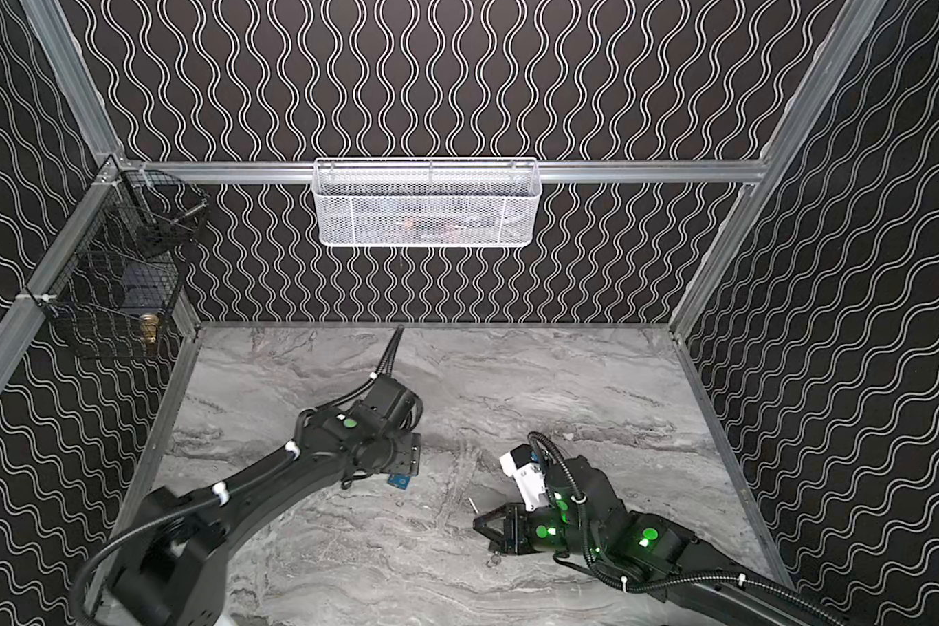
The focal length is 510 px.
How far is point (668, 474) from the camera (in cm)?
98.0
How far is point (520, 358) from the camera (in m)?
1.160
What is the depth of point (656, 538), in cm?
56.6
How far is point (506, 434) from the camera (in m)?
1.044
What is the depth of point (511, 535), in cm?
66.3
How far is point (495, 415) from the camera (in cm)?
106.6
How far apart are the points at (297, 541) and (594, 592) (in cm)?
51.0
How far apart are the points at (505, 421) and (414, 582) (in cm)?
37.6
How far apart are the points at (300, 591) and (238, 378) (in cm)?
49.6
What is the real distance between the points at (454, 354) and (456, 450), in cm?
25.0
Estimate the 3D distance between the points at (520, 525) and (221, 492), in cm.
38.3
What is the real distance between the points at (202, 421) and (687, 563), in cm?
89.6
